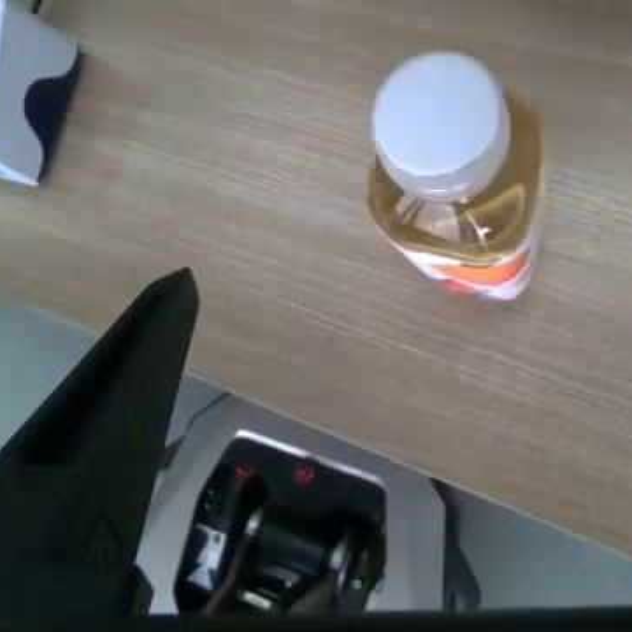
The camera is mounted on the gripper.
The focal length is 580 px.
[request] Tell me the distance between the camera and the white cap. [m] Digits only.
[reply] 0.17
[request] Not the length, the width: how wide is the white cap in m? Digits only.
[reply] 0.04
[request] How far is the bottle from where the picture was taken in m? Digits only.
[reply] 0.18
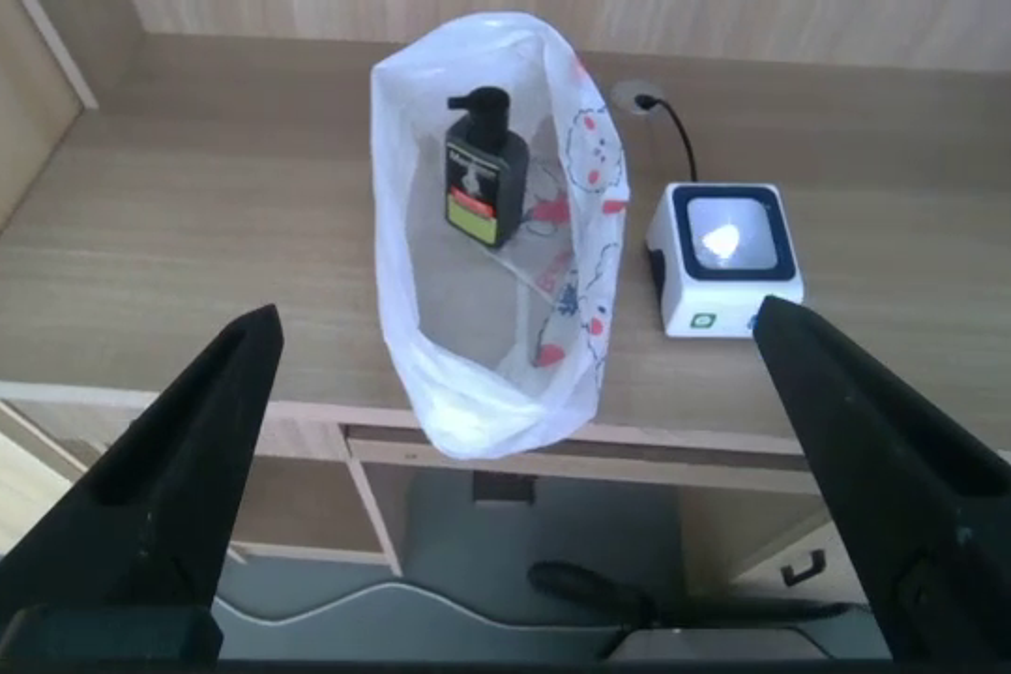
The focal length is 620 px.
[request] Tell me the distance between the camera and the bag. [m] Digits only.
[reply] 0.48
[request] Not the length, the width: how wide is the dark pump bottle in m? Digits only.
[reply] 0.06
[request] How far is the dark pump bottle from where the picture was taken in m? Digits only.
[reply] 0.45
